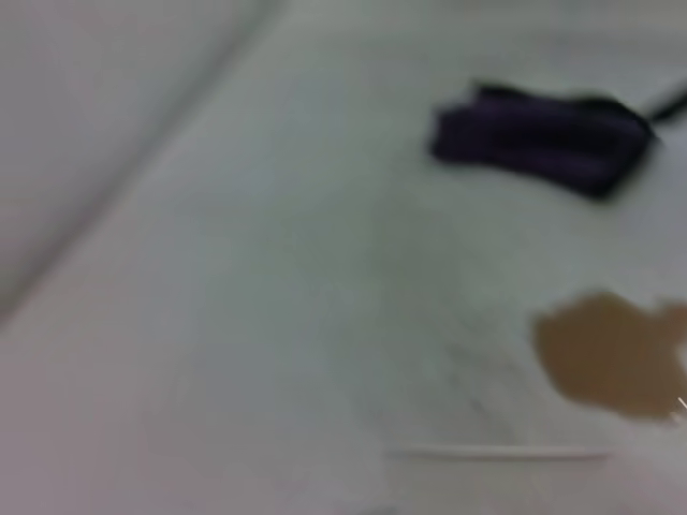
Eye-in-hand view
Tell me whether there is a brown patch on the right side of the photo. Yes, there is.
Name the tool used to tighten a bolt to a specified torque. A torque wrench
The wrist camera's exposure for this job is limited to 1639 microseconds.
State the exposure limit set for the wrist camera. The wrist camera's exposure is limited to 1639 microseconds.
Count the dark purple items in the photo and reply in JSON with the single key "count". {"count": 1}
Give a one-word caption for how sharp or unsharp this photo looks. Blurry
Camera-to-spot seen at (543, 134) range? About 40.0 cm
